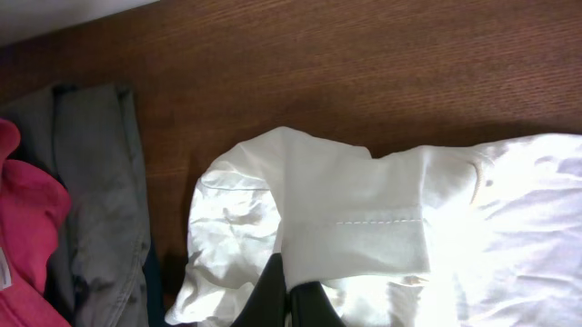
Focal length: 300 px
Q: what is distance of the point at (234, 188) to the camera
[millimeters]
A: 222 millimeters
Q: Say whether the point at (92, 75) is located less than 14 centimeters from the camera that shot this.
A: no
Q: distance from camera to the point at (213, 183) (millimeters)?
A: 222 millimeters
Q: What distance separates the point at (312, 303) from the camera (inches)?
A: 2.5 inches
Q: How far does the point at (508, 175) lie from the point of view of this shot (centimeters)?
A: 19.2 centimeters
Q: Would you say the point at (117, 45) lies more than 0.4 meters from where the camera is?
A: no
